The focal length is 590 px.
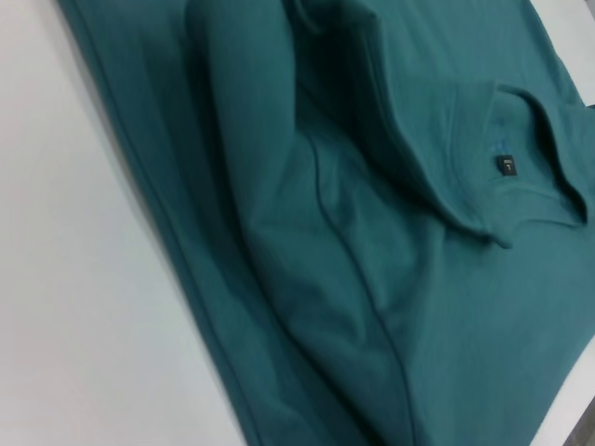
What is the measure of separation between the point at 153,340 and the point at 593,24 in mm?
815

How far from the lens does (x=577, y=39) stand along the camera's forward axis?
0.716 m

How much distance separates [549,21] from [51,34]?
573 mm

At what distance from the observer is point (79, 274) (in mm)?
221

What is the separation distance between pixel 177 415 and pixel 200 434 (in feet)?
0.042

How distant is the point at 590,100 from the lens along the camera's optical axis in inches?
25.80

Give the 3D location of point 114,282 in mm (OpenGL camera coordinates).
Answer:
(-71, -23, -229)

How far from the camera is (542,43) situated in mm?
580

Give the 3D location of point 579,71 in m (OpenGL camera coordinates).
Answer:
(0.312, 0.168, -0.663)

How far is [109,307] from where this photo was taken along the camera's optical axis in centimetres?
22.4

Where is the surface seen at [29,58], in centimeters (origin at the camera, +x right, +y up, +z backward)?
(-10.6, 6.5, -23.6)

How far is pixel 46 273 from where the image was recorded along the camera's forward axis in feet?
0.696

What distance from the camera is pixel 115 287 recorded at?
0.229 m

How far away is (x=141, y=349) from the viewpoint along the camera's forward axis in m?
0.227

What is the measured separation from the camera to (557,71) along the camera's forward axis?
579 millimetres
